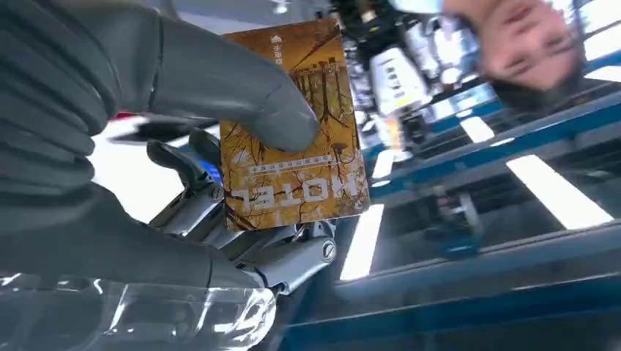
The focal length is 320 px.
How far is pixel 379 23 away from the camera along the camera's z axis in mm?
1821

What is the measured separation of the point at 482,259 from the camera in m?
2.052

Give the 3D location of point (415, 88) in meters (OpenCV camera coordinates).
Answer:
(0.599, -0.516, 1.808)

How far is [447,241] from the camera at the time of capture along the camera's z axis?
2052 millimetres

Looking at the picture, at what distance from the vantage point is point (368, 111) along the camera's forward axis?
1.956m

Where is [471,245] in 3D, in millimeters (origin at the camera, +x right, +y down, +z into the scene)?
(1015, 425, 1986)

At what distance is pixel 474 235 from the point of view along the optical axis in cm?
200.5

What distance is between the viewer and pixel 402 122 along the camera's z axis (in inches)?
78.48

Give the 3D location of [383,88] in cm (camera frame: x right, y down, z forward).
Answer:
(42.0, -51.9, 183.7)

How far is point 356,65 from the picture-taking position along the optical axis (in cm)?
191.4

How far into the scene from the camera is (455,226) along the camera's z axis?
207.0 cm

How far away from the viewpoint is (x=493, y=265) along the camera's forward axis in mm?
2025
